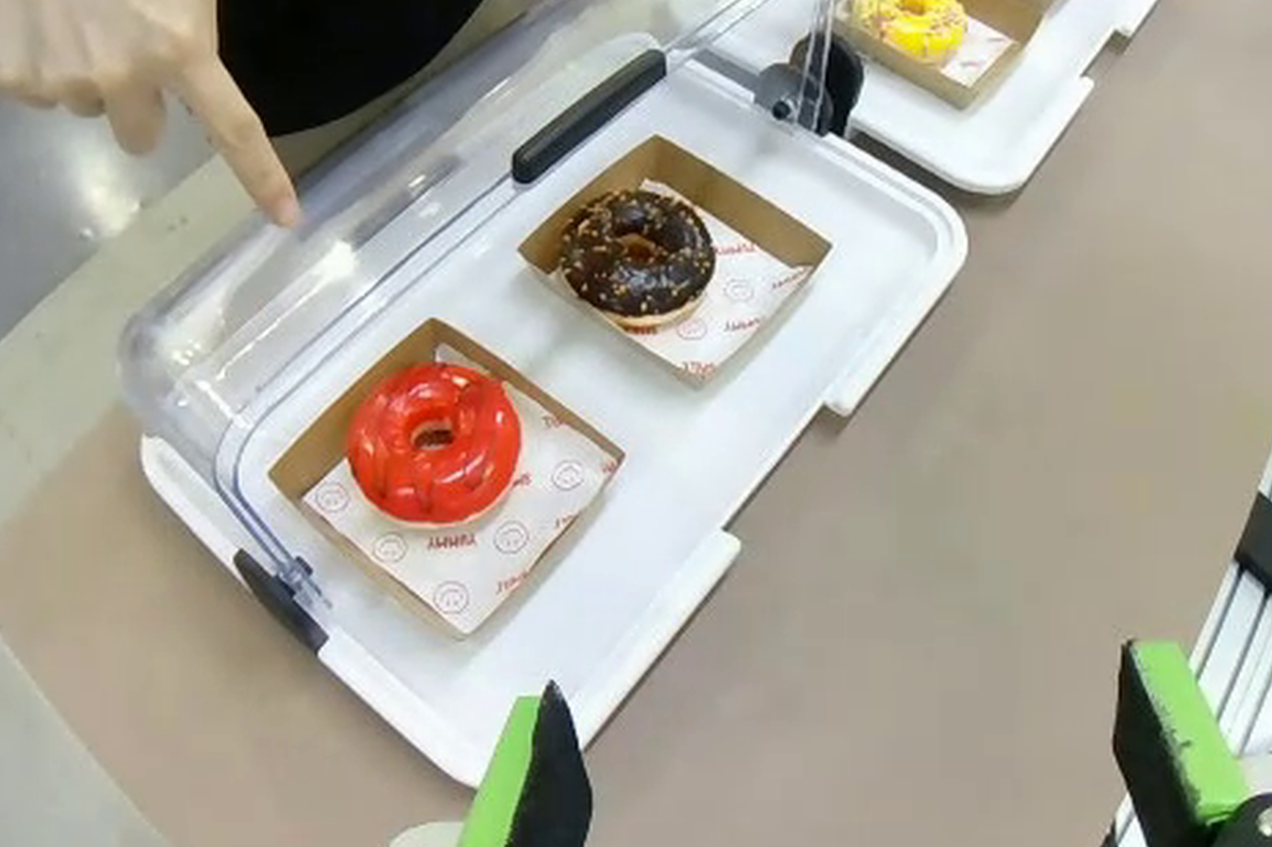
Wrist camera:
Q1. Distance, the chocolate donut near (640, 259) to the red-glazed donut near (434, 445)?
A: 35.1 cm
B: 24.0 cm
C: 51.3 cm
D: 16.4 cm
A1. D

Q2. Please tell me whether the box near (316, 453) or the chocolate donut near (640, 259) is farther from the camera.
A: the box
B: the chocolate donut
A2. B

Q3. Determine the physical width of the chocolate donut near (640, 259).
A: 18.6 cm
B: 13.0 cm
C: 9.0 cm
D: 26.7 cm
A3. C

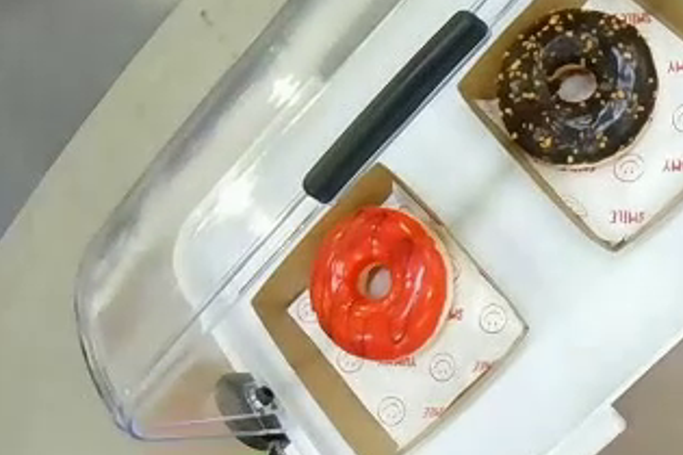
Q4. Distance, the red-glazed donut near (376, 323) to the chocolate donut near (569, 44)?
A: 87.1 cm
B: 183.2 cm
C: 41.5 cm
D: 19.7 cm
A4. D

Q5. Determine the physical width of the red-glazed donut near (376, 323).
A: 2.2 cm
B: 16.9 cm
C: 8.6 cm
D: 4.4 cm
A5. C

